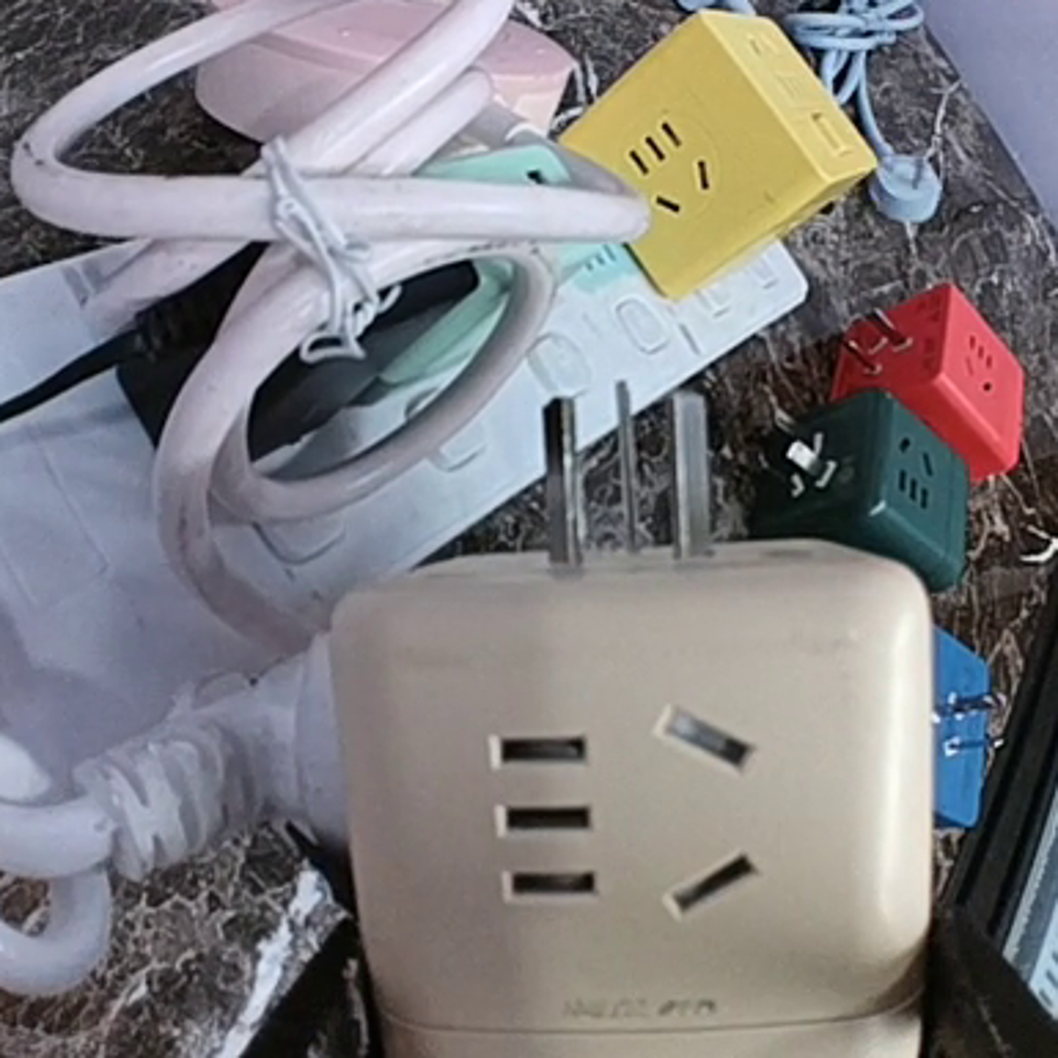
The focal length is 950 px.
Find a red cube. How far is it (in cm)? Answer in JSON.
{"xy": [932, 353], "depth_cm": 35.2}
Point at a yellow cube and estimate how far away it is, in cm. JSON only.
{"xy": [724, 127], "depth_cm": 26.1}
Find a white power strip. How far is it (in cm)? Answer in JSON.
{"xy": [70, 636], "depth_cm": 16.8}
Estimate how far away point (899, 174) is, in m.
0.48
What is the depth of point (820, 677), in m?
0.07
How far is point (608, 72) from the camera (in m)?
0.36
